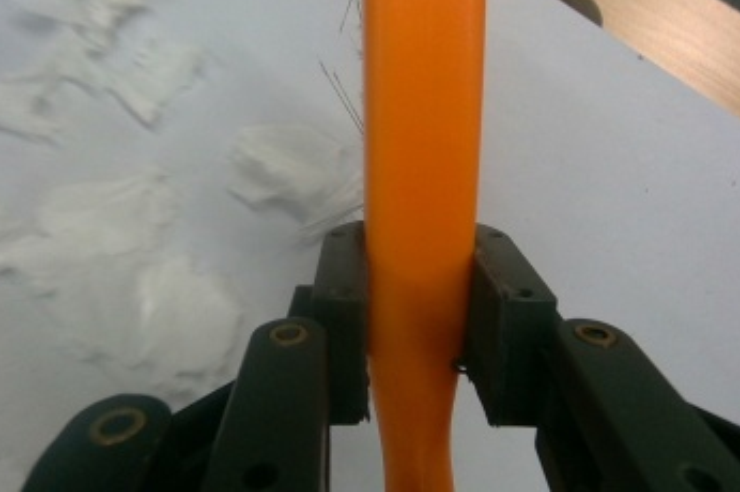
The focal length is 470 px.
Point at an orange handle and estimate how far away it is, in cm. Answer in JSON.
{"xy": [422, 193], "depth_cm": 8.7}
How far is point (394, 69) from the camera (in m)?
0.082
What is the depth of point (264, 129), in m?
0.223
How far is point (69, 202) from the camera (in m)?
0.203
